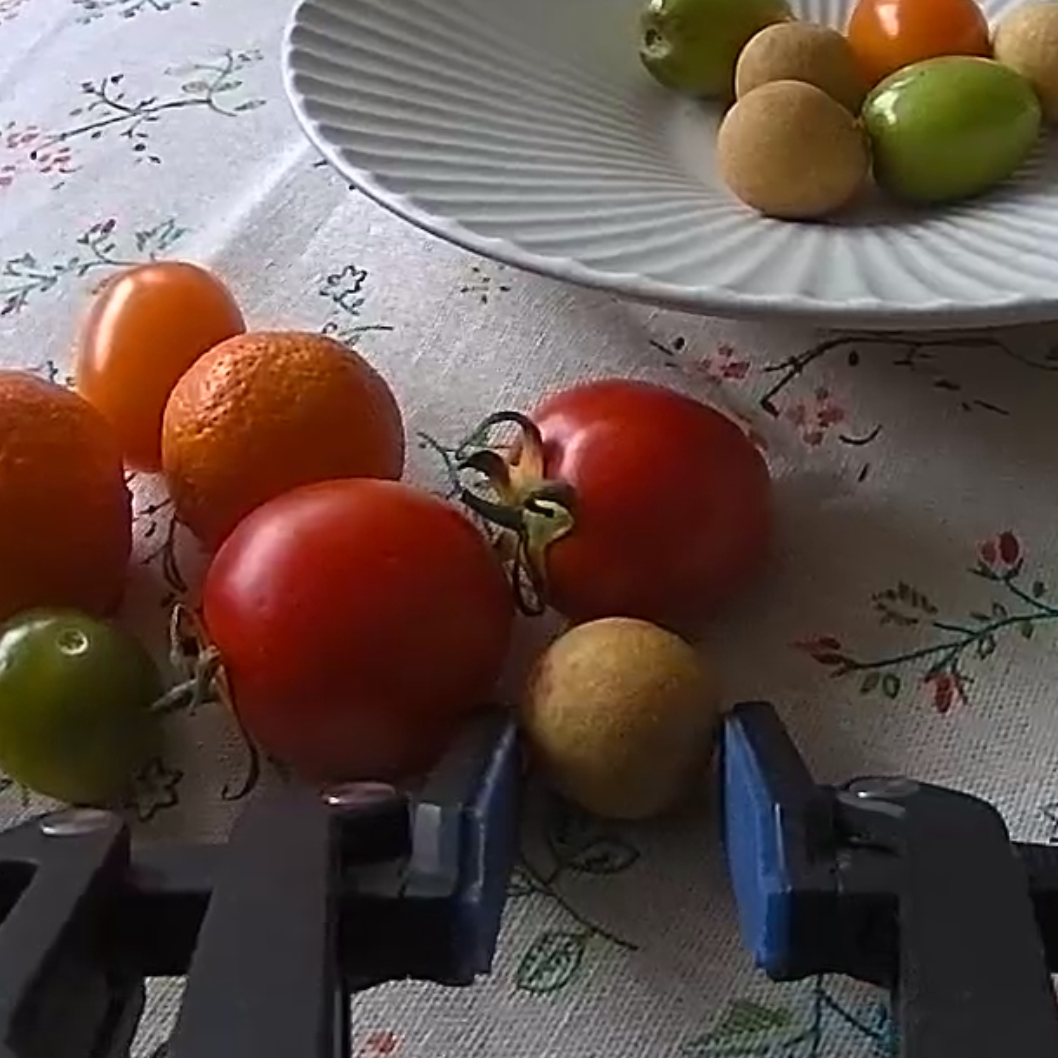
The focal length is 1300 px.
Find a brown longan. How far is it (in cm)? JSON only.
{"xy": [624, 716], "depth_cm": 14.9}
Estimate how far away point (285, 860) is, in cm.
8.4
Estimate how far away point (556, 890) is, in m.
0.154
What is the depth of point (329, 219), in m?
0.258
